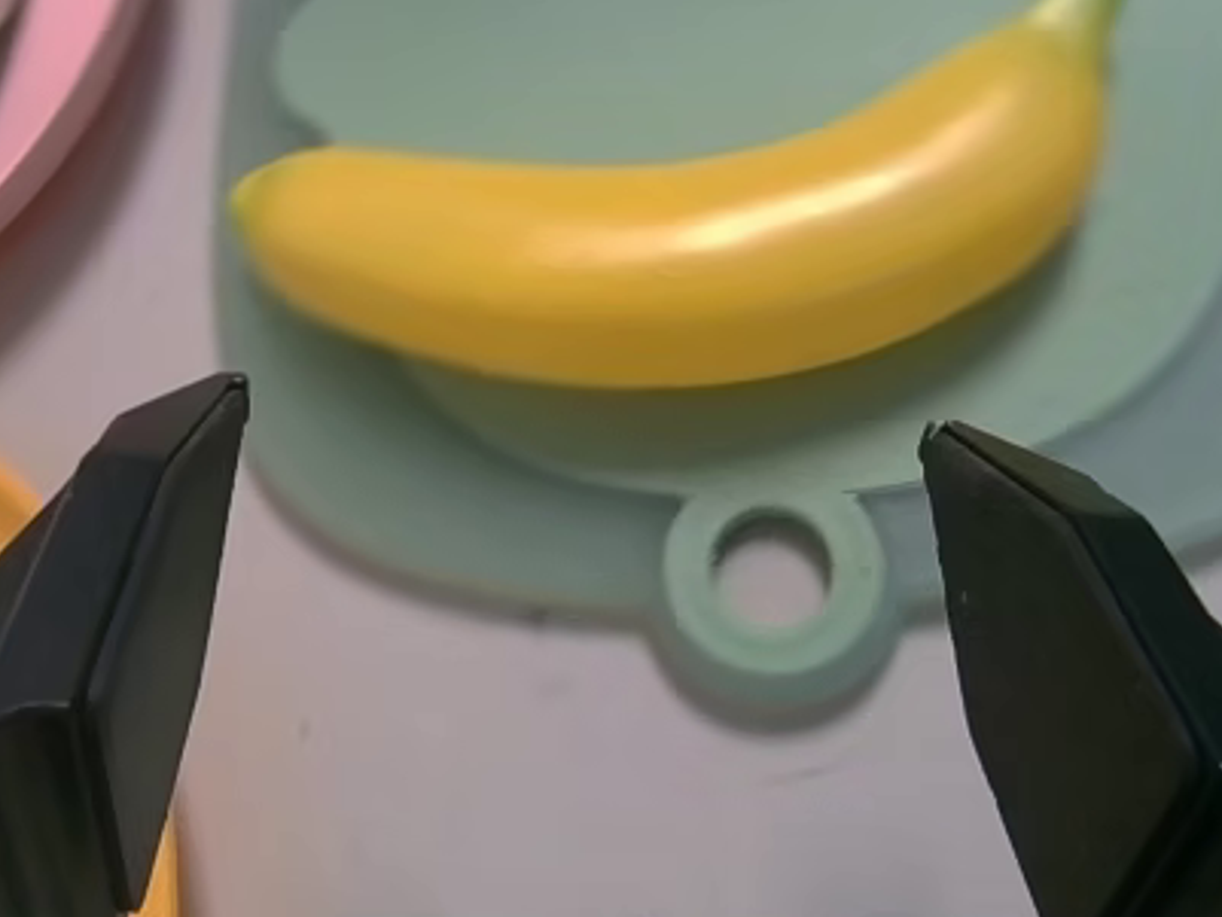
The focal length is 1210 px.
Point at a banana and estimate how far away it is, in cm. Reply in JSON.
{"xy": [818, 248], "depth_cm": 18.9}
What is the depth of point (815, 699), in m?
0.197
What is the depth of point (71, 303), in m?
0.267
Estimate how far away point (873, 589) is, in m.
0.195
